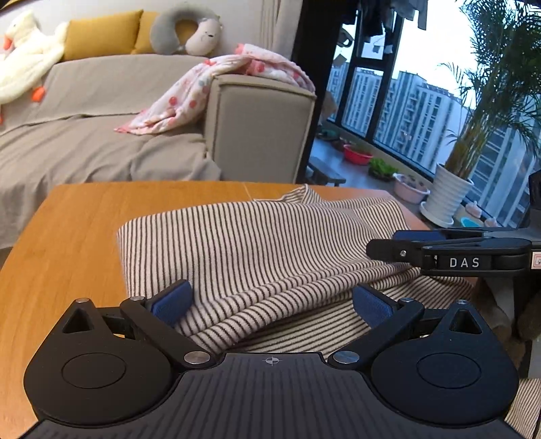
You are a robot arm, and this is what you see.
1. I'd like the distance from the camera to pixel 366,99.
The depth is 260.6 cm.
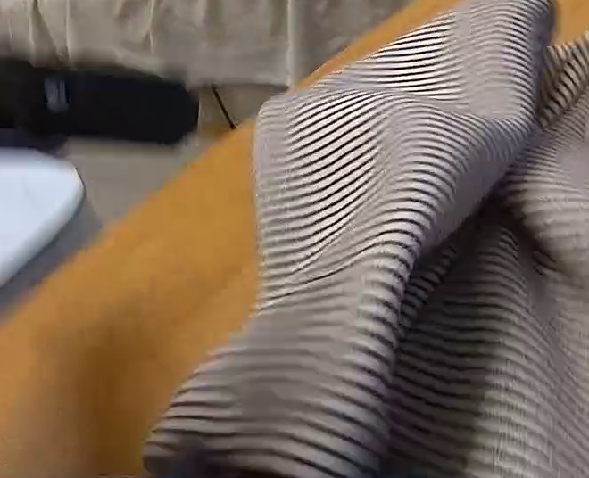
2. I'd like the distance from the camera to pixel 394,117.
The depth is 20.0 cm.
